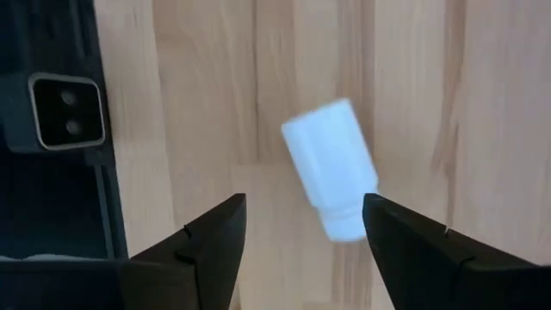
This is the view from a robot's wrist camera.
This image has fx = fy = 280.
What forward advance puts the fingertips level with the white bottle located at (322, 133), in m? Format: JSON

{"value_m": 0.063}

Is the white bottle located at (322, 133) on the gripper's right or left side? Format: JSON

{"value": "right"}

